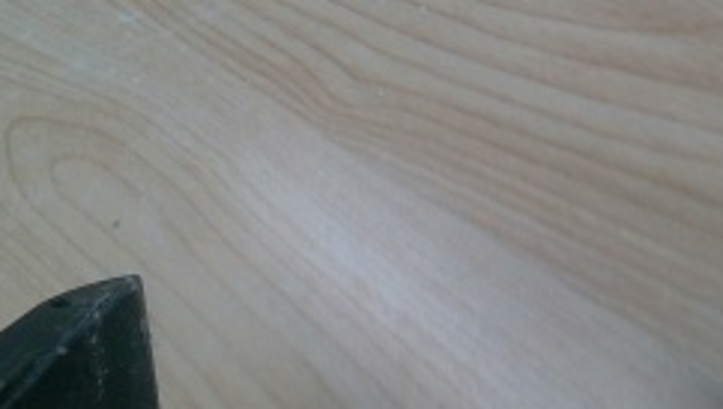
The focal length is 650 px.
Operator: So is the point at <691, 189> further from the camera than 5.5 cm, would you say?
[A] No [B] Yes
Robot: [B]
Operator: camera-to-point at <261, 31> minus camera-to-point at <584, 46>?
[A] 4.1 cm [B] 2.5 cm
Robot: [B]
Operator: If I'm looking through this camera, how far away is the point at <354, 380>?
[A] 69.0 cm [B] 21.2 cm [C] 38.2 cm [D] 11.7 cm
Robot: [D]
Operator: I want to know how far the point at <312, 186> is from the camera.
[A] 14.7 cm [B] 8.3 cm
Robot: [A]
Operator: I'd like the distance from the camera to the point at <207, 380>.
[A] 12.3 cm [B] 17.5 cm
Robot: [A]
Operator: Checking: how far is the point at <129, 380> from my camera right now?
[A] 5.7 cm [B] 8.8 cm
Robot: [B]
